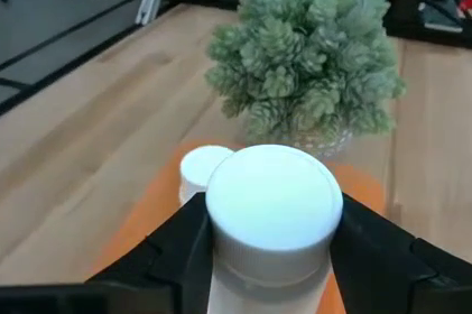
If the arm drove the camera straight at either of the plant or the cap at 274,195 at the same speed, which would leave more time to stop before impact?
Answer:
The plant.
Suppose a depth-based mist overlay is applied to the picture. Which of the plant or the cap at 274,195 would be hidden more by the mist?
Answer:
The plant.
